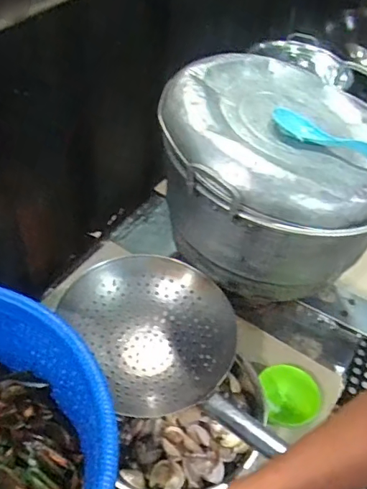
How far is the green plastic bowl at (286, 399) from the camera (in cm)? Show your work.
Edge pixels: (263, 395), (322, 395)
Actual span ≈ 10.7 cm
Span in pixels = 322 - 263 = 59 px
Focal length ≈ 490 px
Depth = focal length × actual span / span in pixels = 490 × 10.7 / 59 = 88.9 cm
